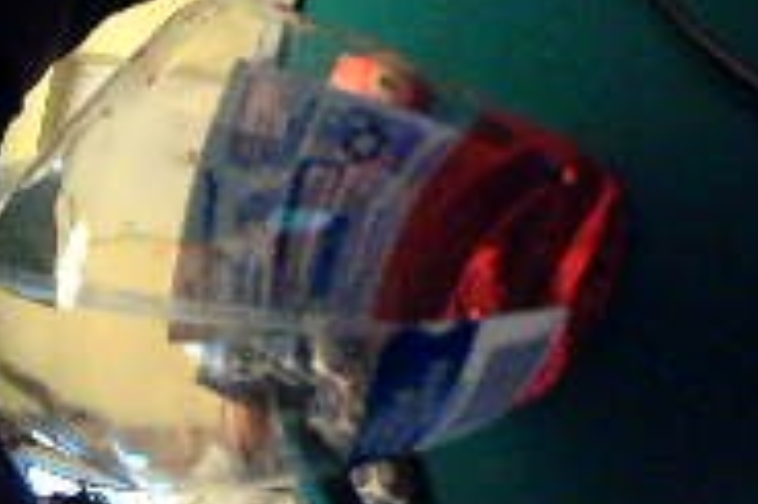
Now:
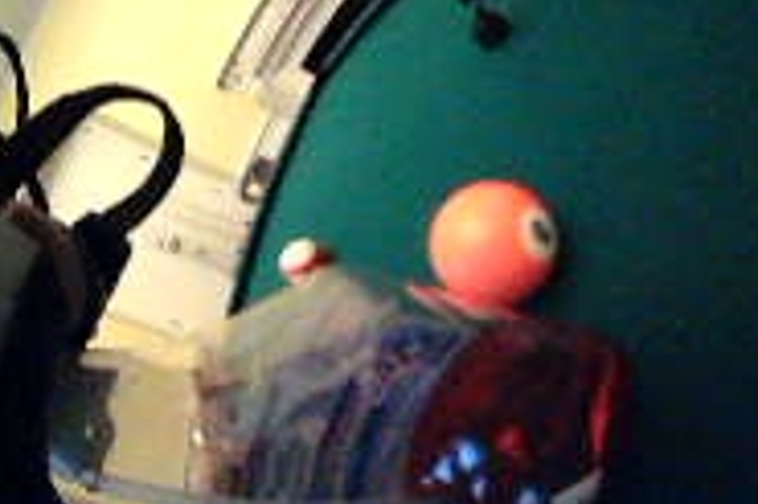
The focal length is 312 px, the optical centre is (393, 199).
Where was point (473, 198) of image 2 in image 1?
[354, 59]
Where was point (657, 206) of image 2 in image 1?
[496, 54]
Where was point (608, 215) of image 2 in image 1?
[466, 65]
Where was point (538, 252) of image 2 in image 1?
[394, 91]
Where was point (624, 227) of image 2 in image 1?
[474, 73]
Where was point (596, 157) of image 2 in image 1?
[466, 22]
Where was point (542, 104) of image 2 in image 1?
out of view
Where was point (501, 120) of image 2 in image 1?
[418, 0]
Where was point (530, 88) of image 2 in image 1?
out of view
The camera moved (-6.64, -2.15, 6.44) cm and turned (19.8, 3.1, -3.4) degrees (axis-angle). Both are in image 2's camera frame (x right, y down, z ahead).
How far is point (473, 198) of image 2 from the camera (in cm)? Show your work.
Match in image 1: (354, 59)
Lens distortion: too large to triangulate
Depth by eye ~ 13.4 cm
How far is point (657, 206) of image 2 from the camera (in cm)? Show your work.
Match in image 1: (496, 54)
Lens distortion: too large to triangulate
Depth by eye ~ 11.0 cm
